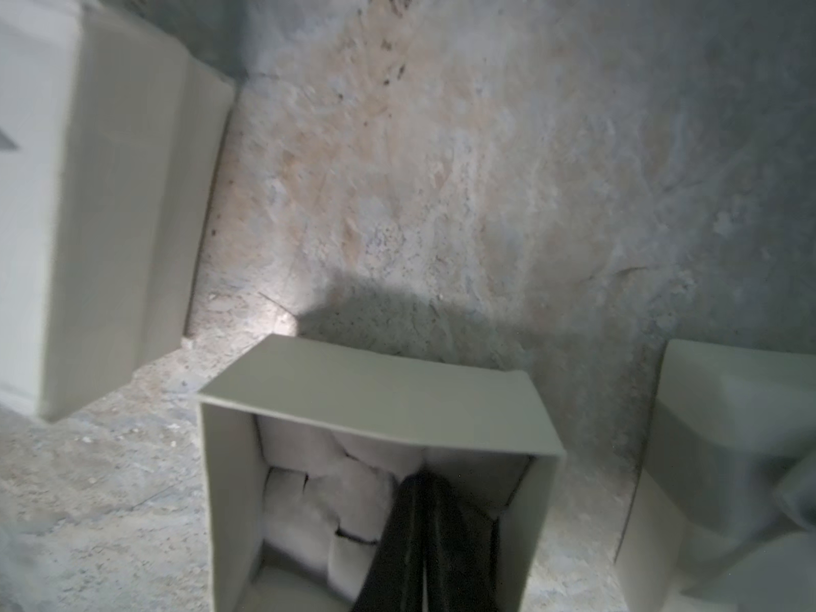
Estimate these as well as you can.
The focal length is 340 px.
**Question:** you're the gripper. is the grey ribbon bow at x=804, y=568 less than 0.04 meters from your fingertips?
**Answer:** no

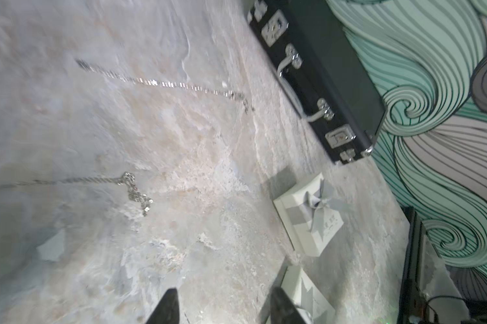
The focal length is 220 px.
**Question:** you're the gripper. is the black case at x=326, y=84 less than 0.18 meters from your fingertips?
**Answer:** no

